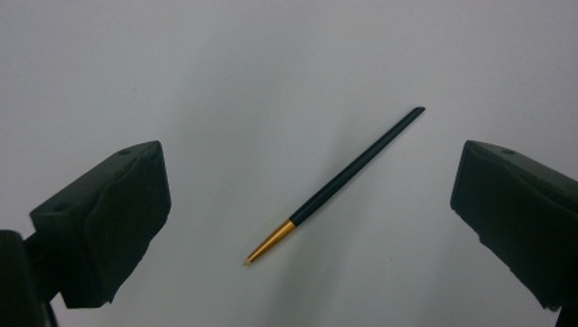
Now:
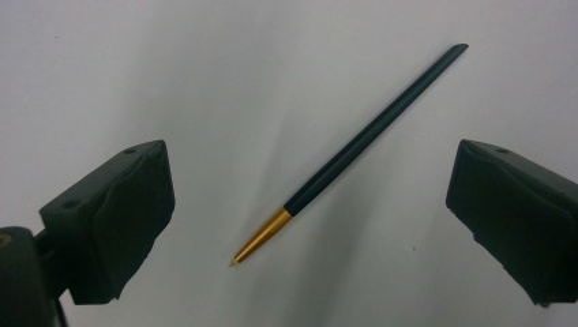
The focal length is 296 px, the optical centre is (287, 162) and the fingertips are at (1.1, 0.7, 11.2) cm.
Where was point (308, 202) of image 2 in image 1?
[309, 215]
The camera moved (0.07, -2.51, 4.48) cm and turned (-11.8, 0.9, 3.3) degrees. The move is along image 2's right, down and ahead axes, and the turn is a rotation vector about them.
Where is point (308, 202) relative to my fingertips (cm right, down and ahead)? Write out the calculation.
Same point in image 1: (309, 215)
Lens distortion: small
Corrected for the turn = (309, 215) rotated by (11.8, -0.9, -3.3) degrees = (305, 152)
Parallax in y = 152 - 202 = -50 px
Pixels from centre = 152 - 162 = -10 px
Depth = (focal length * move down - pixels from centre * move ahead) / parallax = (296 * (-2.51) - (-10) * 4.48) / (-50) = (-742.96 - (-44.8)) / (-50) = -698.16 / (-50) = 14.0 cm
Right of the camera = (x - centre x) * depth / focal length = (308 - 287) * 14.0 / 296 = 1.0 cm
Down from the camera = (y - centre y) * depth / focal length = (202 - 162) * 14.0 / 296 = 1.9 cm
From the fingertips = (right, down, depth) - fingertips = (1.0, 1.9, 14.0) - (1.1, 0.7, 11.2) = (-0.1, 1.2, 2.8) cm
Between the fingers? no
